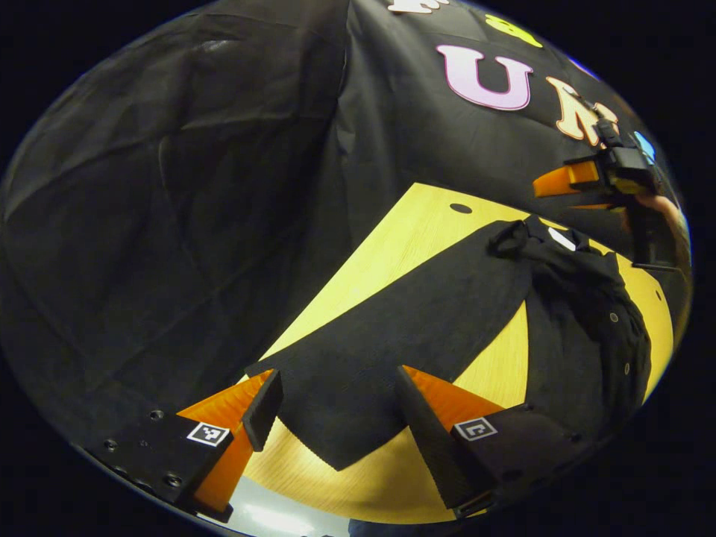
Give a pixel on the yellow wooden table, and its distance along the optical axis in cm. (410, 231), 36.8cm
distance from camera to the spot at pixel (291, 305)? 59.8cm
